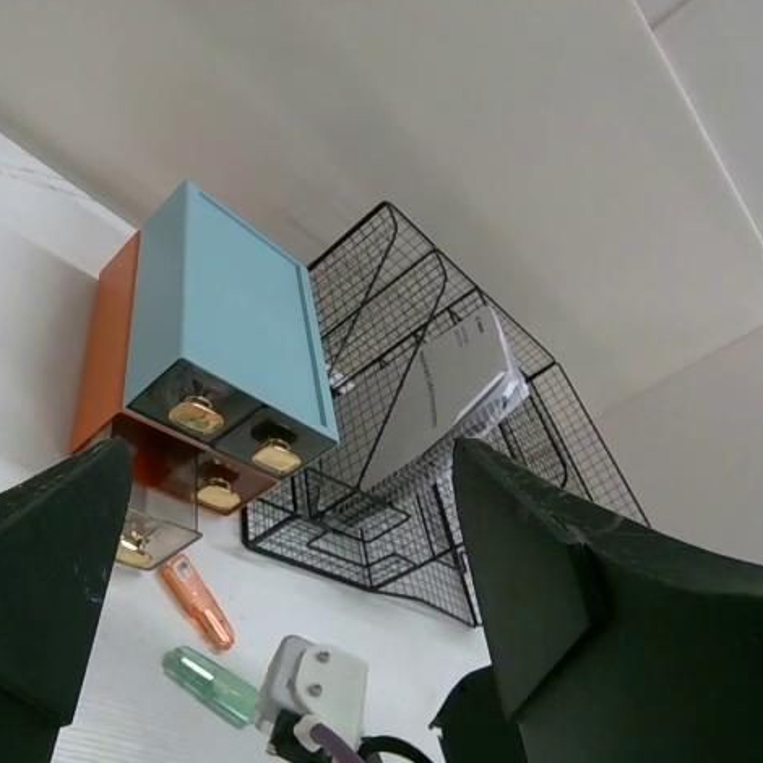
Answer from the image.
To approach the gold knob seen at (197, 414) from its side facing away from the gripper, should you come in from the right or left, in the camera's view?
Answer:
left
Swiping the gold knob away from the gripper: right or left, from the camera's view?
Answer:
left
